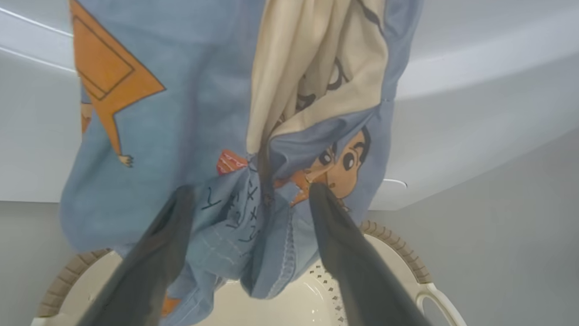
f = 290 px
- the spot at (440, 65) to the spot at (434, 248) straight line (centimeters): 35
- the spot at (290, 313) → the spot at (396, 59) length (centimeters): 31
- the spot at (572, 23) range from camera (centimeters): 14
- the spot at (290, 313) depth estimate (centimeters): 33
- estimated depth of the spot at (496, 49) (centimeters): 15
